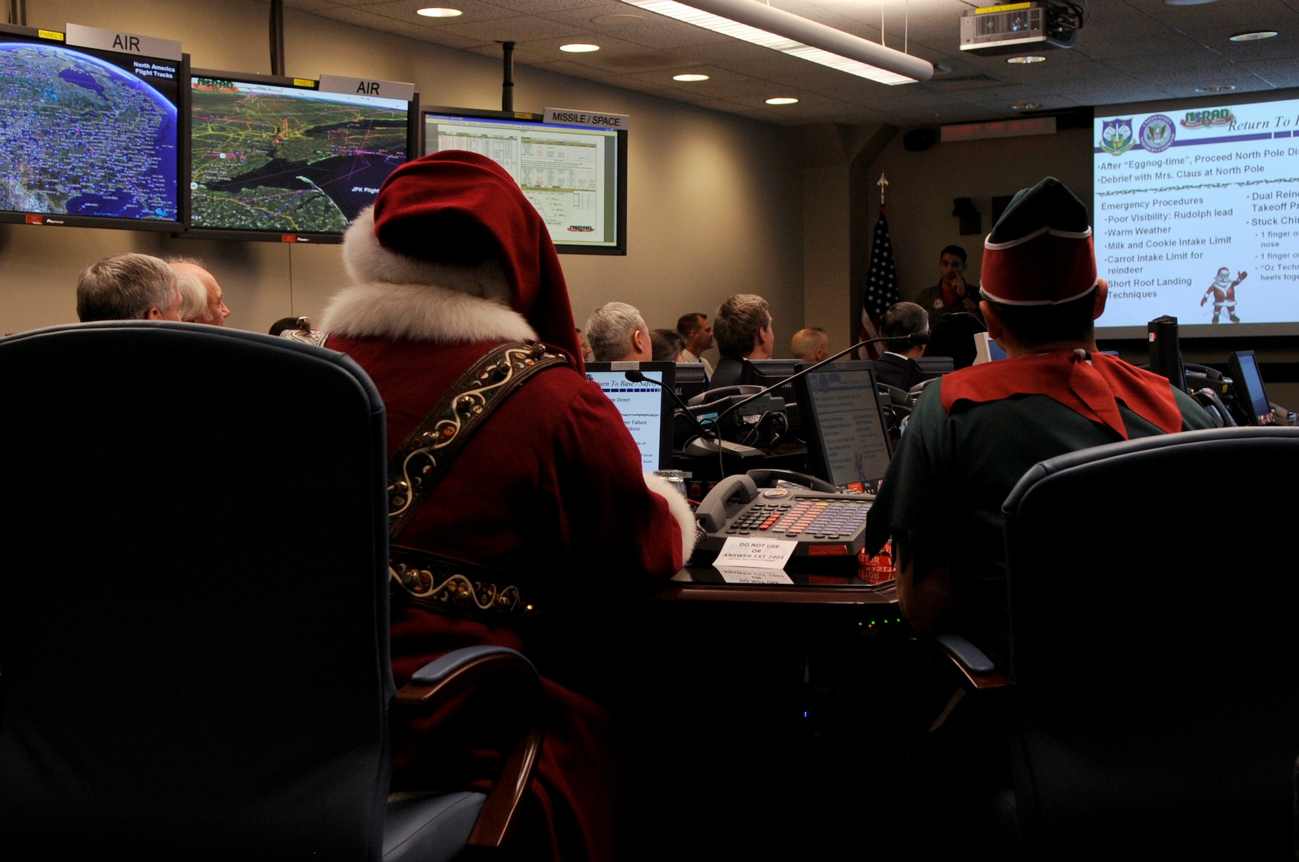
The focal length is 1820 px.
Input: how far away is the elf's green and red cap @ <1039, 249> from the computer monitor on desk @ <844, 425>
Roughly is fine.
Output: 4 ft
Input: What's the length of the vector from the desk telephone @ <783, 513> to the red santa hat @ <469, 235>? Roughly is fine.
Output: 3 ft
Input: Tell me if the elf's green and red cap @ <1039, 249> would slide into a 0.3 ft opening without touching the sides.
Output: no
Input: Work out how far the elf's green and red cap @ <1039, 249> is from the camera's viewpoint. Roughly is fine.
Output: 10 ft
